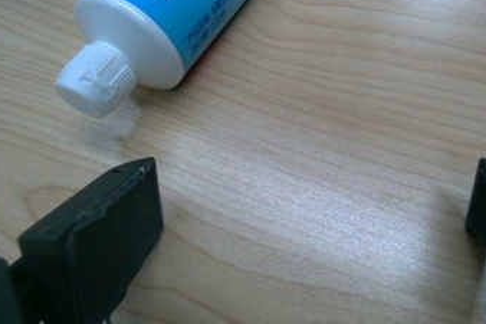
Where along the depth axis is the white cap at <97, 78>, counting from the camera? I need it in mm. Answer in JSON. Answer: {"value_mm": 91}
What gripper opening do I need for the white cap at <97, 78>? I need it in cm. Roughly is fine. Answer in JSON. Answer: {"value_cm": 2}
